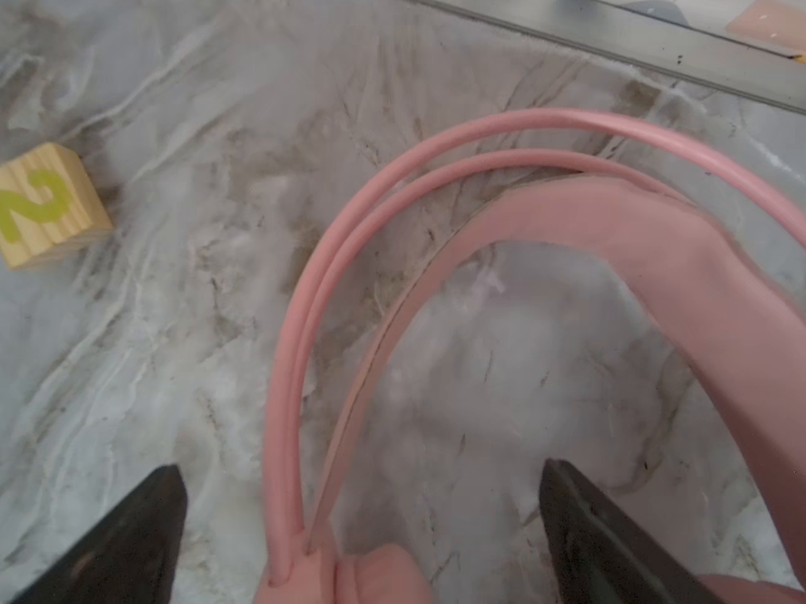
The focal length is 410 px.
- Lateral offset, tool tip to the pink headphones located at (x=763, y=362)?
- Estimate: 11.1 centimetres to the right.
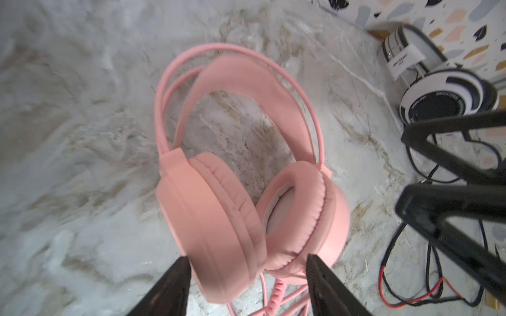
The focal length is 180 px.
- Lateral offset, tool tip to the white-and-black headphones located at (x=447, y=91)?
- Estimate: 31.1 centimetres to the right.
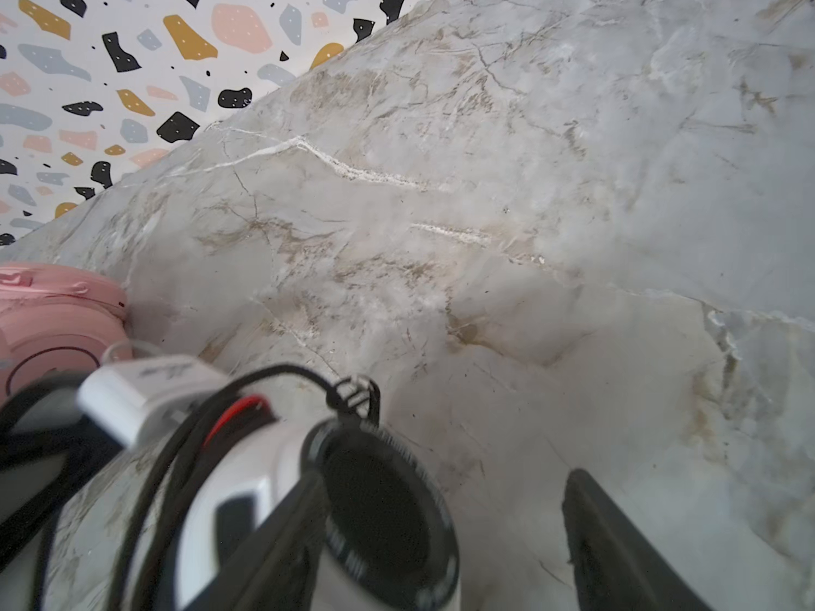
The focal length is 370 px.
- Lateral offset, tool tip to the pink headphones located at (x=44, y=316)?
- Estimate: 30.1 centimetres to the left.
